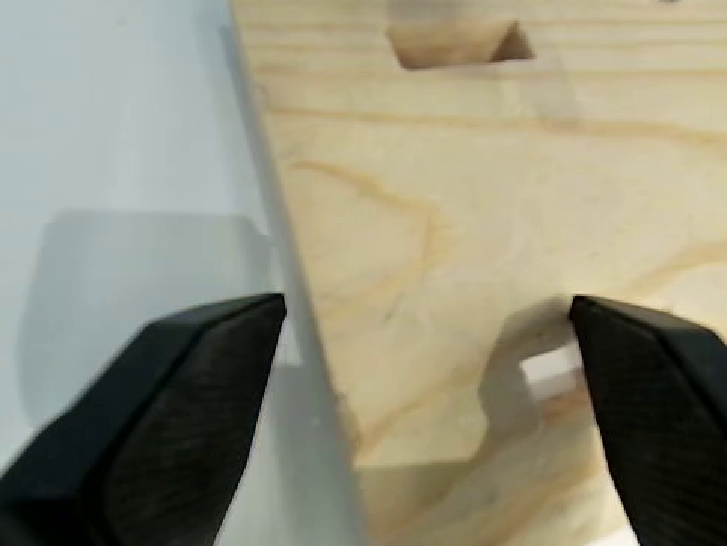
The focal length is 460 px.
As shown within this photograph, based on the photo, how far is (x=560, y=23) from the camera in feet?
0.446

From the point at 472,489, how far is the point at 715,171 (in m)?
0.109

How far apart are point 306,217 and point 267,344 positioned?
2.8cm

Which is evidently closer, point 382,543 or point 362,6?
point 382,543

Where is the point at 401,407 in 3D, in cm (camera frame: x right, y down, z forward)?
(0.7, 2.5, 8.4)

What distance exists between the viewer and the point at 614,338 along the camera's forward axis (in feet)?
0.252

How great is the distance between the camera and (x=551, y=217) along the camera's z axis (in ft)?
0.349

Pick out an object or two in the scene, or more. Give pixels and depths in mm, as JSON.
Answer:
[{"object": "seat board", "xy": [528, 181], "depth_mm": 110}]

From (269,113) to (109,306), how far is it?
0.191 feet

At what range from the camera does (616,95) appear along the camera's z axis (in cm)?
12.5

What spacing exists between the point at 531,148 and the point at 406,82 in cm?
3.6

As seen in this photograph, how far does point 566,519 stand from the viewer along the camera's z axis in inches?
3.11

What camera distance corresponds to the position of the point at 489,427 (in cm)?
8.4

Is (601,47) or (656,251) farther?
(601,47)

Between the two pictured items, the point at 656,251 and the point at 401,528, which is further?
the point at 656,251

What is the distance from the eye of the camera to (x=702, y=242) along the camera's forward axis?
107mm

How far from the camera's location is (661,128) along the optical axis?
121 millimetres

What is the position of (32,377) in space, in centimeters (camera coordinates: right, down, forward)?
(-6.9, 2.2, 10.4)
